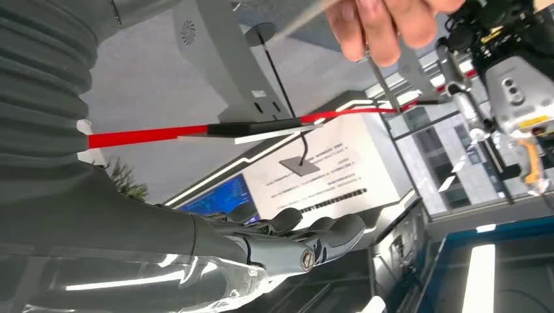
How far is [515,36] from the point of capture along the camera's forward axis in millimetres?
1238

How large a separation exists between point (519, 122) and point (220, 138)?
1296 millimetres

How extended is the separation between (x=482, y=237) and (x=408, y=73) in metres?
1.826

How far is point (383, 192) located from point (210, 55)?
150.10 inches

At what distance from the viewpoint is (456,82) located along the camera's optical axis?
1470 mm

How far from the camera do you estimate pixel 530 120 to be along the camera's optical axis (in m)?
1.187

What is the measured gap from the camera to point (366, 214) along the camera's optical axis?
437.8cm

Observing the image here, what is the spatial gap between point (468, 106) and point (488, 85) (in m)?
0.170

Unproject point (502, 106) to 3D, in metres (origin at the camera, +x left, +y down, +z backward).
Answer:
(-1.028, -0.245, -1.262)

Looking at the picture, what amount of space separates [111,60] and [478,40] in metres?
2.168

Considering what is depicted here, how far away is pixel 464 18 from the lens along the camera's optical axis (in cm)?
135.7

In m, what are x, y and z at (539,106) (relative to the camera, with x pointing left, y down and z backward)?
(-1.092, -0.223, -1.153)

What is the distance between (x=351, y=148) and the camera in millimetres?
4566

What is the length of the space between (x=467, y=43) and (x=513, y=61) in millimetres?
213

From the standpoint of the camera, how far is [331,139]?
4764 mm

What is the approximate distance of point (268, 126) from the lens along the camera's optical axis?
933 millimetres

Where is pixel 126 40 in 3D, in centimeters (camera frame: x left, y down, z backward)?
(95.9, -77.2, -178.5)

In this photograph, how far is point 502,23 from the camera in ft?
3.978
